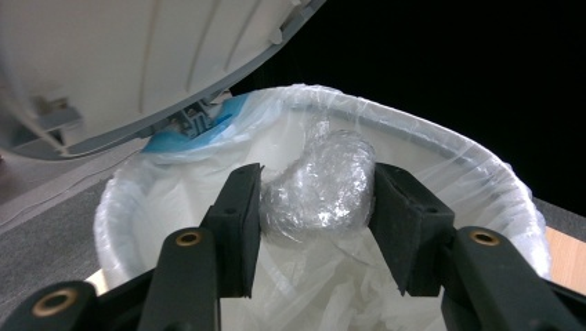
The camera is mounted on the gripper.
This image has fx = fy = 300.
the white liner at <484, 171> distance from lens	17.3cm
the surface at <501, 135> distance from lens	84.0cm
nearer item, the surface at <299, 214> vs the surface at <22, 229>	The surface at <299, 214>
